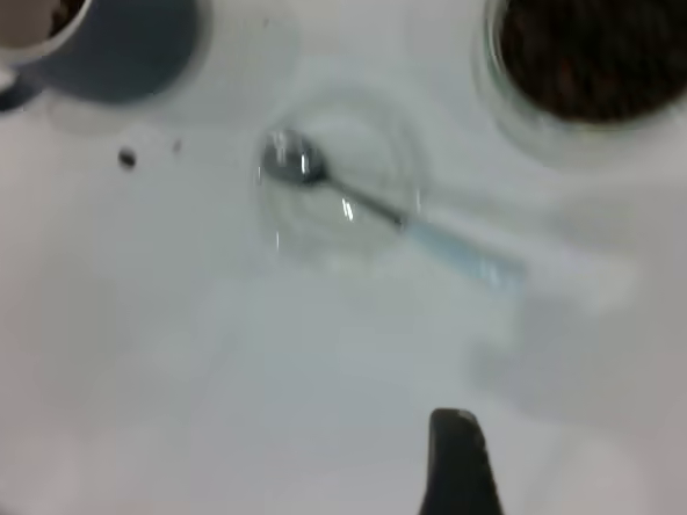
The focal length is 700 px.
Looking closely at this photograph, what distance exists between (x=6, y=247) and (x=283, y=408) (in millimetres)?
183

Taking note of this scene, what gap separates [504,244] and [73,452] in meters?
0.264

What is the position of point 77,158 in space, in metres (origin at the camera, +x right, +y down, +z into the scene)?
(-0.145, -0.054, 0.387)

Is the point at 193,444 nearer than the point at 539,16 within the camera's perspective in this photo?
No

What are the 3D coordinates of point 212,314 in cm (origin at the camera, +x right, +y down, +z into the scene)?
(-7.0, 3.1, 37.5)

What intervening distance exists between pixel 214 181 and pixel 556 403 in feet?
0.669

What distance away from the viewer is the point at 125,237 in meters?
0.383

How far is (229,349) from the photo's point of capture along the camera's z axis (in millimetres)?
374

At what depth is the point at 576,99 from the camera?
0.855 feet

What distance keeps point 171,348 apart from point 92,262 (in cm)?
6.5

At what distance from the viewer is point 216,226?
0.371 meters

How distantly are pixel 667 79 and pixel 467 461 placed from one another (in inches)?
7.88

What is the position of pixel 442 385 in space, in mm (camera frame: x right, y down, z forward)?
(49, 64, 351)

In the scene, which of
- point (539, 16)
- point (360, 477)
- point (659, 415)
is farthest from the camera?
point (360, 477)

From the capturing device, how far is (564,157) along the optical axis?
1.080ft

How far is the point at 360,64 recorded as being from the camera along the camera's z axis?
347 millimetres

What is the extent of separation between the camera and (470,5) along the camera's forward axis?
0.333 metres

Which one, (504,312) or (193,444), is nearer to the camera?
(504,312)

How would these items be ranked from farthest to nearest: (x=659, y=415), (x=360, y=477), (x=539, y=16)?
(x=360, y=477), (x=659, y=415), (x=539, y=16)

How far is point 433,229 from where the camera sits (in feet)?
1.134

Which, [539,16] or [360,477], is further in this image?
[360,477]

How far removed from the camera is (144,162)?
1.239ft

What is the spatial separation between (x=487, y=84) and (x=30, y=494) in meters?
0.338
